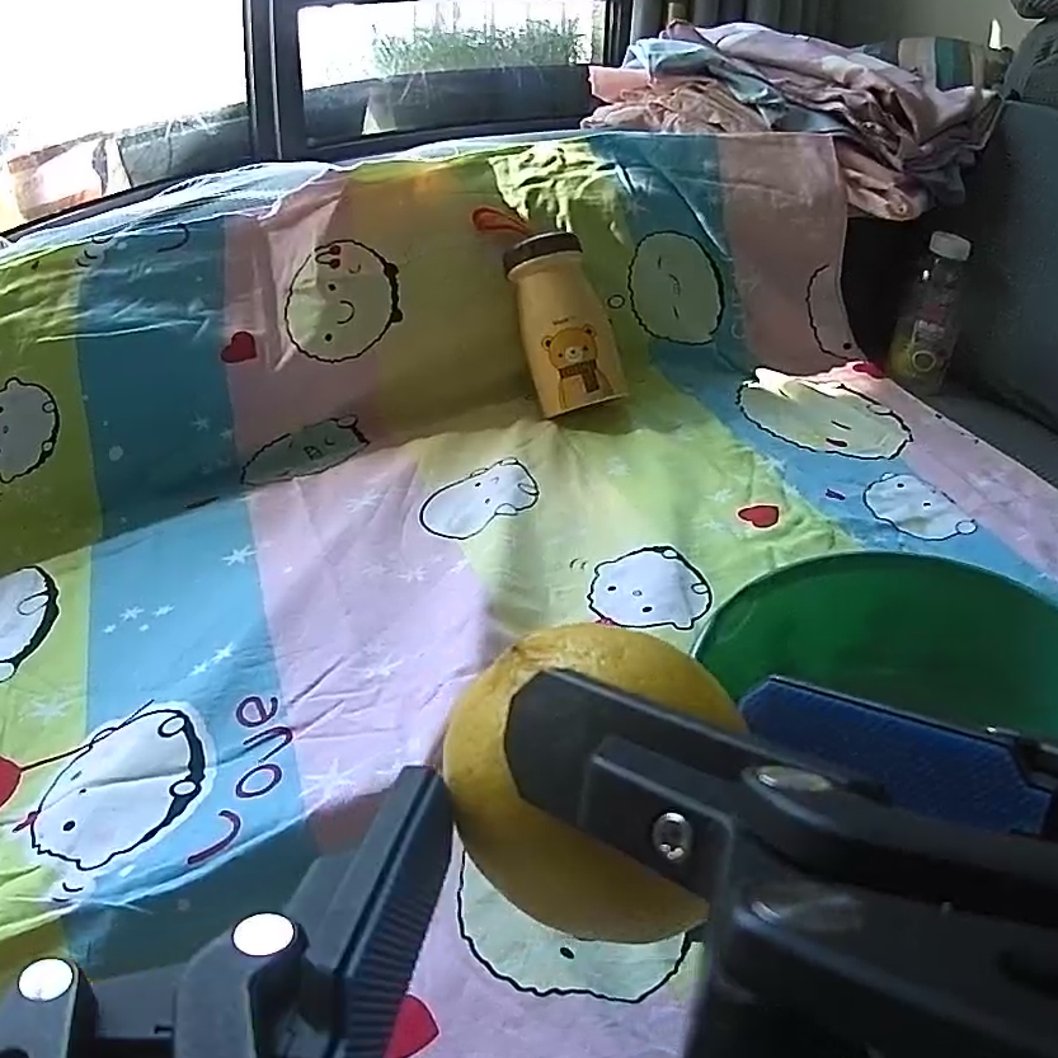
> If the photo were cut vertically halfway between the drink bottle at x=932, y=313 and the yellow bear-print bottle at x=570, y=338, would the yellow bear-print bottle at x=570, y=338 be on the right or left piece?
left
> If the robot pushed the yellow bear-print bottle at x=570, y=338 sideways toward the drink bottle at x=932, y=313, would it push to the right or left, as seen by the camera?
right
